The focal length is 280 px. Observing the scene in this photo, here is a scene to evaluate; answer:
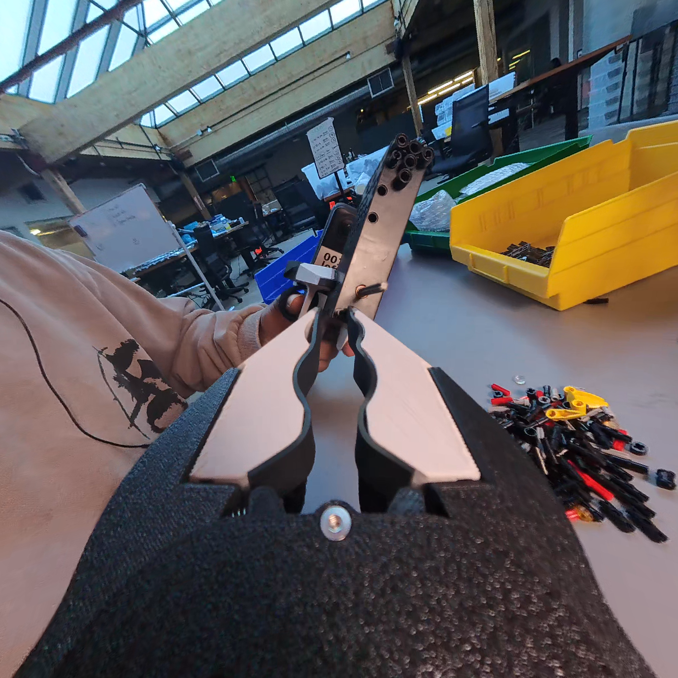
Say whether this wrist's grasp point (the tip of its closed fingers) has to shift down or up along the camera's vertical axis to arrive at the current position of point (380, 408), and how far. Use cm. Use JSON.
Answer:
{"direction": "down", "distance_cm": 3.4}

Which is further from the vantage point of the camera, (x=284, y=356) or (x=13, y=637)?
(x=13, y=637)

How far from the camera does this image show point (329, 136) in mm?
2038

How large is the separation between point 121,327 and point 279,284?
339 mm

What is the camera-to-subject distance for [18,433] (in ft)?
0.636

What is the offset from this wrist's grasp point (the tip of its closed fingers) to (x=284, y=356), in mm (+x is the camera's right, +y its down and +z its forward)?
(-19, 21, -53)

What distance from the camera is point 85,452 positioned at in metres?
0.221

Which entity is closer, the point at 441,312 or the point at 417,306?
the point at 441,312

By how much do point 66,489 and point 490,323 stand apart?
409mm

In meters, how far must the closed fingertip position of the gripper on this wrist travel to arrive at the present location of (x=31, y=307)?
0.301

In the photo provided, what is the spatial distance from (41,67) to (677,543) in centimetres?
658.3

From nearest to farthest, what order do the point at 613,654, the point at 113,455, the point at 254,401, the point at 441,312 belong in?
the point at 613,654 → the point at 254,401 → the point at 113,455 → the point at 441,312

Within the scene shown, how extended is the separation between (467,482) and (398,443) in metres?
0.017

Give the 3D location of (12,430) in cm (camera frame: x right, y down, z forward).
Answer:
(-22.1, 6.2, 19.3)

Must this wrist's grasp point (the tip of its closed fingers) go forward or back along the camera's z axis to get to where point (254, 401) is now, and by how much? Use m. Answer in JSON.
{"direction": "back", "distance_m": 0.071}

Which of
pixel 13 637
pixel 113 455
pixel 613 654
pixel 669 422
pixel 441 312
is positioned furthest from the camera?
pixel 441 312

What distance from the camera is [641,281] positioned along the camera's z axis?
296mm

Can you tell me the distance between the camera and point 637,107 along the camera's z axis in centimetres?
390.5

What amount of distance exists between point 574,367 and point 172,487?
29.6 cm

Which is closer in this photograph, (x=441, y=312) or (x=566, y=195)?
(x=441, y=312)

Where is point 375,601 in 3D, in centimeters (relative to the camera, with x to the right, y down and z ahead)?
(0.6, 3.9, 4.3)

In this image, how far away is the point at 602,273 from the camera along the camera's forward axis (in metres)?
0.284

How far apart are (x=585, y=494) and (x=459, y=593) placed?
0.578ft

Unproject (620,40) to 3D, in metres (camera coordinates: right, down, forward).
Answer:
(2.225, -2.359, 2.247)

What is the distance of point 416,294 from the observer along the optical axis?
0.467m

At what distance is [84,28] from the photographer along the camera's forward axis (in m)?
3.560

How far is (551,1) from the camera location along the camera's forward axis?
4.573 metres
